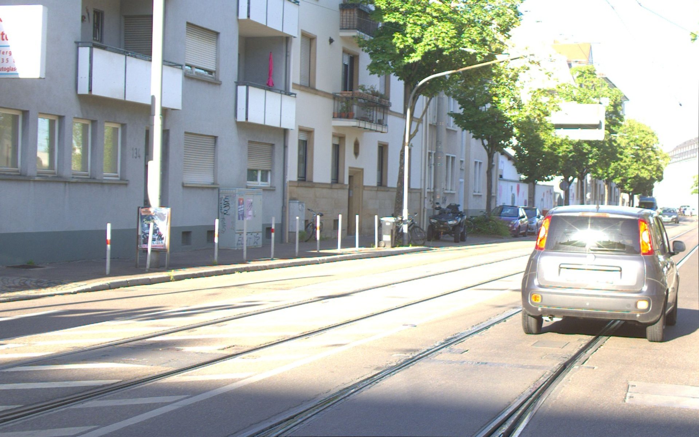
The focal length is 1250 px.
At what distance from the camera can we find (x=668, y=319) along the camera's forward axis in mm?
13260

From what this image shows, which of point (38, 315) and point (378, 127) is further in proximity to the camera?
point (378, 127)

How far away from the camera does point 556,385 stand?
10592mm

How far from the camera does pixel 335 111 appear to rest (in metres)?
42.3

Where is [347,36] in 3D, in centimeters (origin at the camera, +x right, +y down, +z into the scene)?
(0, -613, 4326)

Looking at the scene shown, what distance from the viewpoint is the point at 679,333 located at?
15536mm

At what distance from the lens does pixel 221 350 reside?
12.3 m

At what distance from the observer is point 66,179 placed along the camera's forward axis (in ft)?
84.9

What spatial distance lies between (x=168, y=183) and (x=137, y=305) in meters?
8.54

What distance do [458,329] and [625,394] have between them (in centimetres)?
502

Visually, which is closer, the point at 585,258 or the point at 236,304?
the point at 585,258

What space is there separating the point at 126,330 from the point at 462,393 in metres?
5.15

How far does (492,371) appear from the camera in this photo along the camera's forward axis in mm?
11225

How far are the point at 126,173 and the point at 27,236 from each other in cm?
456

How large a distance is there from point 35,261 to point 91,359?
551 inches

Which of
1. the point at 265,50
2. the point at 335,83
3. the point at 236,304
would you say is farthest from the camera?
the point at 335,83

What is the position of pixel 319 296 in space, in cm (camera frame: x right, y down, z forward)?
(-44, 126, 1930)

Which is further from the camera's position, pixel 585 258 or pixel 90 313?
pixel 90 313

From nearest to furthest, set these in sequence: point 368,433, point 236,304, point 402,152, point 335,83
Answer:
point 368,433, point 236,304, point 335,83, point 402,152

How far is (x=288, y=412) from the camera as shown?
894 cm

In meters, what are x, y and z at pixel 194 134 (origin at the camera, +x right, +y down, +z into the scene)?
(-3.89, -2.02, 31.78)

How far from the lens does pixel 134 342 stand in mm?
12748

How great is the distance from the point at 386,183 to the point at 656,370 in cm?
3679
